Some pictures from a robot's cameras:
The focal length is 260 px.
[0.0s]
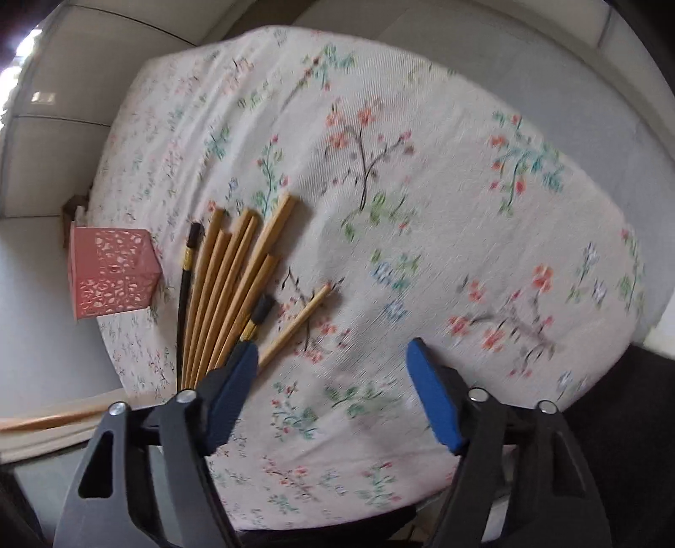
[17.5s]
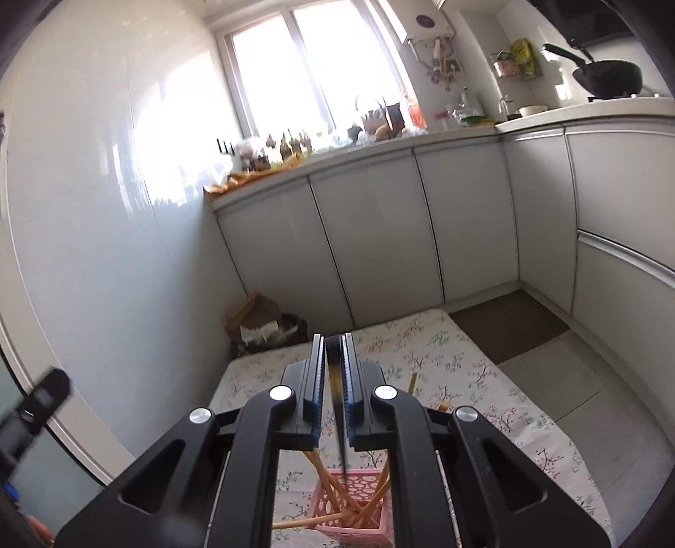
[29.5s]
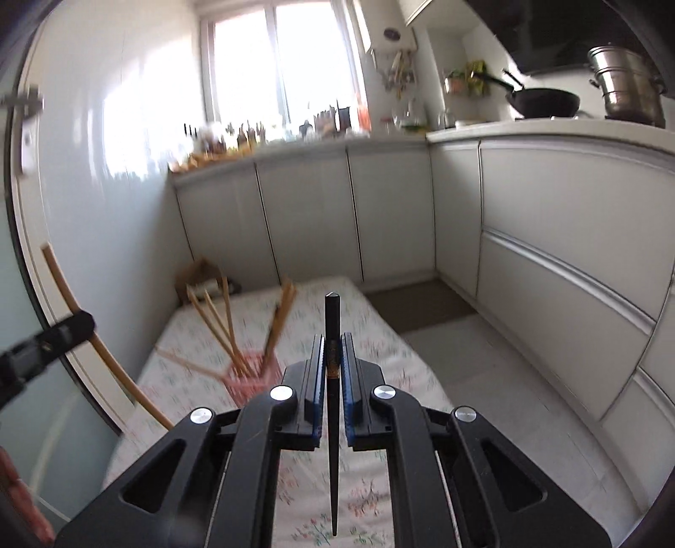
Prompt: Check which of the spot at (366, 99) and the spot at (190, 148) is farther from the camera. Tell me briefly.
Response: It's the spot at (366, 99).

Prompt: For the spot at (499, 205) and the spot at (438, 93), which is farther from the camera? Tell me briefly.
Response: The farther one is the spot at (438, 93).

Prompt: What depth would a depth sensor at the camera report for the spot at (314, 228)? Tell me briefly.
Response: 1166mm.

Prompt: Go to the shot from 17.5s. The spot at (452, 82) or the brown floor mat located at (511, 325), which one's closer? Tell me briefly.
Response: The brown floor mat located at (511, 325) is closer to the camera.

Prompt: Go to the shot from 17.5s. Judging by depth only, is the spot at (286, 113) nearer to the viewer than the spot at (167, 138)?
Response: No

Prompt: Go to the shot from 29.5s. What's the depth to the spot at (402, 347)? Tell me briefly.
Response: Around 517mm.

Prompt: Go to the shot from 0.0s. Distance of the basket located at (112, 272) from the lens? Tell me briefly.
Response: Somewhere near 179mm.

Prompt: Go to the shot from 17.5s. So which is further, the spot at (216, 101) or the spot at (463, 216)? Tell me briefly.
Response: The spot at (216, 101) is farther.

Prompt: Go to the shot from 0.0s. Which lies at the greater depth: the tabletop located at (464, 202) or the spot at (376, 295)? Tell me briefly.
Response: I think the spot at (376, 295).

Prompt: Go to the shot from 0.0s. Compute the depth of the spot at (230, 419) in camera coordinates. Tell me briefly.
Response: It's about 80mm away.

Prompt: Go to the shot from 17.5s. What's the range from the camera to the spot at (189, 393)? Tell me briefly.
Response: It's 567mm away.

